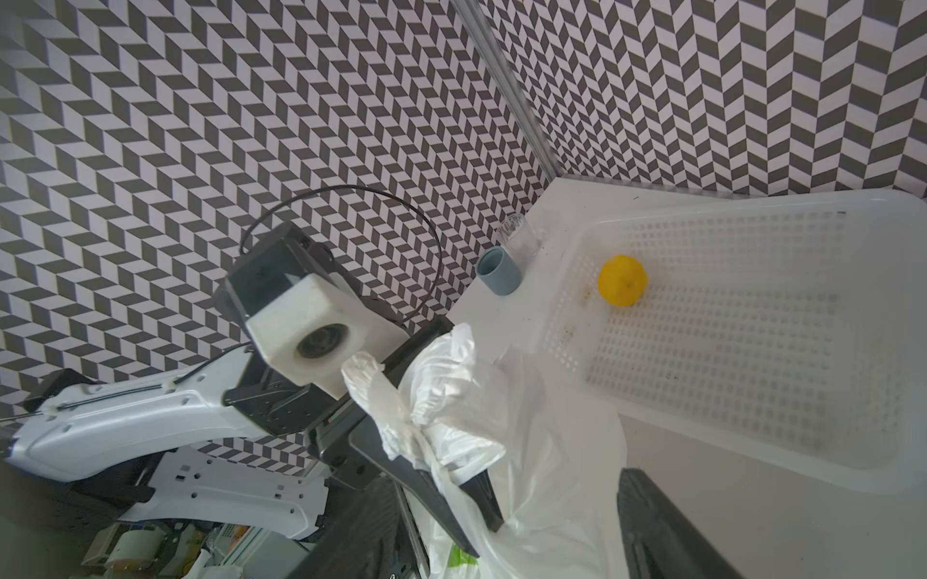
What's the minimum gripper opening that fits around the round yellow fruit at pixel 623,279 in centimeters? A rough figure will do. Just the number.
7
Estimate the camera's range to the round yellow fruit at pixel 623,279. (Unit: centimeters) A rough figure will do. Just the number.
48
Please tell me the depth of the white perforated basket at pixel 752,376 as seen from the camera. (Unit: centimeters) A rough figure will do. Just the number.
38
Now find how far the white perforated basket at pixel 752,376 is from the round yellow fruit at pixel 623,279. (Unit: centimeters) A rough figure will do. Just the number.
19
